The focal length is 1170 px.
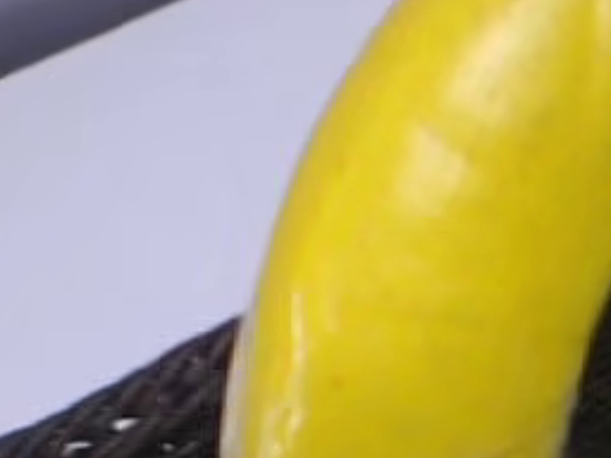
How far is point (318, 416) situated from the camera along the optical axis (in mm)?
95

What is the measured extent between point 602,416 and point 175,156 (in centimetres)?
15.0

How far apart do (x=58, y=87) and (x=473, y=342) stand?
30.6 cm

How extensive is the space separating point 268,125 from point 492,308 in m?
0.277

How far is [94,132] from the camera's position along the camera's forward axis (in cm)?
37.0

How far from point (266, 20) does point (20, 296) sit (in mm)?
120

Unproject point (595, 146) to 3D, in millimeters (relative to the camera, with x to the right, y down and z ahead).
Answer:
(23, -7, 93)

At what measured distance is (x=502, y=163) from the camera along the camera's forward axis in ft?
0.304

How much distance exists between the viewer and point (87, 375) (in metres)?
0.332

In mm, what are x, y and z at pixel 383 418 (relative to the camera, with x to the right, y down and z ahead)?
(6, 15, 94)

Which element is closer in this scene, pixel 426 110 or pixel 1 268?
pixel 426 110

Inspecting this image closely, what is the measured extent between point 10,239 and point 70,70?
6.4 cm

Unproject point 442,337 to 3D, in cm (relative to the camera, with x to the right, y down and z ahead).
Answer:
(1.1, 0.9, 9.4)

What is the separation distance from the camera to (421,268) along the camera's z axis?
0.094m

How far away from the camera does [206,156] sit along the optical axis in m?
0.363

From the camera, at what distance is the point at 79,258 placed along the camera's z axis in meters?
0.348

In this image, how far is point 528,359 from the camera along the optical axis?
96 mm

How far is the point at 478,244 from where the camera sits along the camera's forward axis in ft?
0.306
